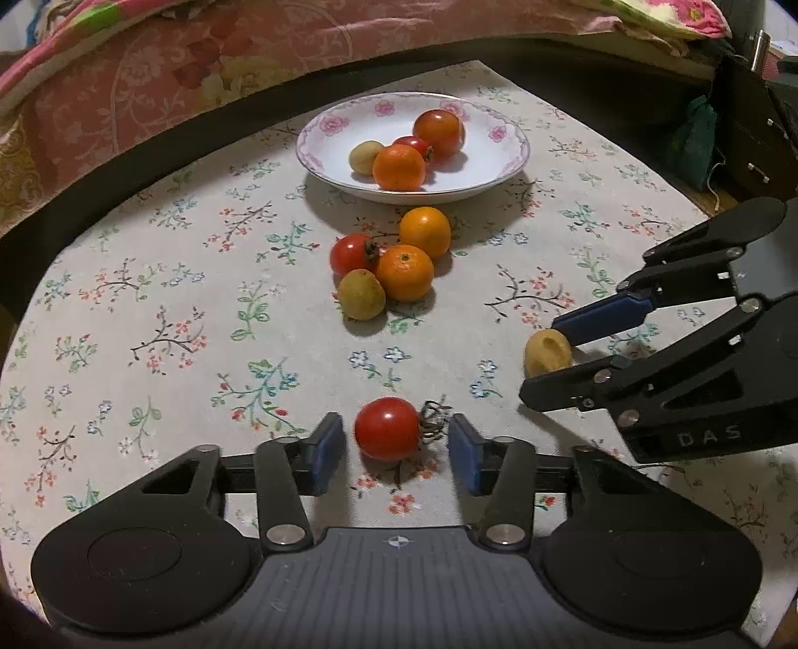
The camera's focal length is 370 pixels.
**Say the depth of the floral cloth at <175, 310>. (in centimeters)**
20.6

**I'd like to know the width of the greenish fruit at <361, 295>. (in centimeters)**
2.3

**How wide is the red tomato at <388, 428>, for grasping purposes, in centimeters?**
2.7

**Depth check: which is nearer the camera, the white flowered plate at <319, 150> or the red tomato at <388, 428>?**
red tomato

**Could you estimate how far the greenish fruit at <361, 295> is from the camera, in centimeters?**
18.7

